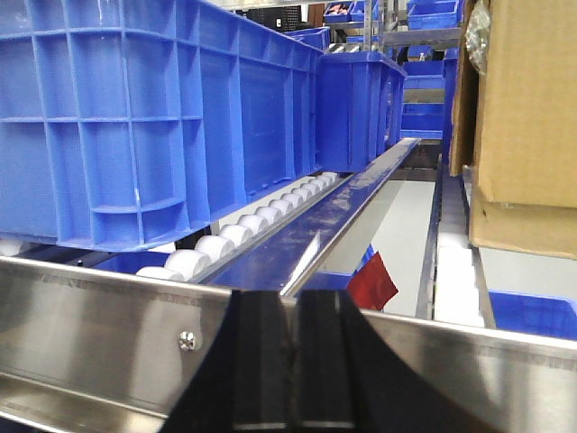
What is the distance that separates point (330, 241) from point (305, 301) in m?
0.163

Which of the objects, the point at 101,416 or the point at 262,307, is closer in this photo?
the point at 262,307

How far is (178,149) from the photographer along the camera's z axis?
299mm

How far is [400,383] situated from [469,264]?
0.251 m

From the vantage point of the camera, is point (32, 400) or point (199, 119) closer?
point (32, 400)

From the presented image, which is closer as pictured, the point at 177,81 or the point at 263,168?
the point at 177,81

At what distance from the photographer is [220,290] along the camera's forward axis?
0.619ft

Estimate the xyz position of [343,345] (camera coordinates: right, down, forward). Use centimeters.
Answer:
(1.2, 3.0, 9.5)

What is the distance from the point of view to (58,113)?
277mm

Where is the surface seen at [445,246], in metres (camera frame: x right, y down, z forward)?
(0.118, 0.032, 0.336)

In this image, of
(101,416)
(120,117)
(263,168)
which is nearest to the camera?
(101,416)

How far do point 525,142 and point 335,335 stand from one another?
0.245m

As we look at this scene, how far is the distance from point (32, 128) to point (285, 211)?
240mm

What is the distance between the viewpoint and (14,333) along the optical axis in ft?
0.762

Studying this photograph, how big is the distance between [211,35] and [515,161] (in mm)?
227

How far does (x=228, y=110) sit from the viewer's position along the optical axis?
37.1cm

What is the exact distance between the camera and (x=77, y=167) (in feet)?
0.927

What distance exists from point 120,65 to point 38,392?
181 millimetres

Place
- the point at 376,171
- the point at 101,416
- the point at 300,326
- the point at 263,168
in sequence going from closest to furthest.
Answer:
the point at 300,326 → the point at 101,416 → the point at 263,168 → the point at 376,171

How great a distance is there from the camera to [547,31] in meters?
0.271

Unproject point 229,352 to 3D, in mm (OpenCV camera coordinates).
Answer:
(-11, 29, 89)

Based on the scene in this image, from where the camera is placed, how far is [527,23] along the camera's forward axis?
275 mm

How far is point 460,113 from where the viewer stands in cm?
32.4
